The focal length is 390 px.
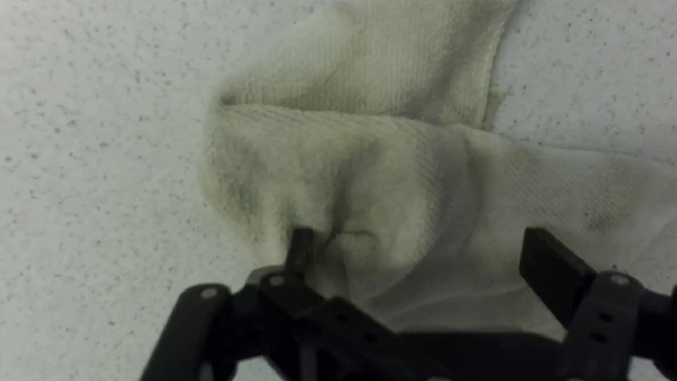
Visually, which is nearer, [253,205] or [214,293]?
[214,293]

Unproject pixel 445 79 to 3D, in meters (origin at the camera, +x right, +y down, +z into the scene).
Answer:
(0.042, -0.044, 0.154)

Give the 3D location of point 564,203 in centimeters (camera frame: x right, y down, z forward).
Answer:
(9.5, 0.5, 16.4)

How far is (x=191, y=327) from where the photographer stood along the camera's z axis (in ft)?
0.310

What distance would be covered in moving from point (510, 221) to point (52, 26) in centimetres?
19.3

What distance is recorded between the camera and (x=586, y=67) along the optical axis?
16.7 cm

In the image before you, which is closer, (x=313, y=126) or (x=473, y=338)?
(x=473, y=338)

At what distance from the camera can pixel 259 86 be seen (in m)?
0.139

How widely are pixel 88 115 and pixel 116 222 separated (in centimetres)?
4.6

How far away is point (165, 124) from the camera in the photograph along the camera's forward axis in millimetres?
155

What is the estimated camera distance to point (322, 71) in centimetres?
14.0

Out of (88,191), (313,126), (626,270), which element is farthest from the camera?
(626,270)

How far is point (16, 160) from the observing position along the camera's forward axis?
0.502ft

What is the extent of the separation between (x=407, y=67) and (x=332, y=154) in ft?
0.141

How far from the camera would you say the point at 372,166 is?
0.144 meters

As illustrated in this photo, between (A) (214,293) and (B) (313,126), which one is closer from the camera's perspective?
(A) (214,293)

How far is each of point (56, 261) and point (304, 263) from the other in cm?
11.8

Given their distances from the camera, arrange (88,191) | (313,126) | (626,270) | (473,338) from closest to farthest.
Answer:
(473,338), (313,126), (88,191), (626,270)

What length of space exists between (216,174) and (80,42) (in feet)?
0.231

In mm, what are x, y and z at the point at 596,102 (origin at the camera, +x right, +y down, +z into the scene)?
(114, -40, 173)

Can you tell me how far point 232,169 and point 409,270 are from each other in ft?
0.257

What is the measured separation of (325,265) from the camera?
0.152 metres

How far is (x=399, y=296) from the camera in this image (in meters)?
0.170
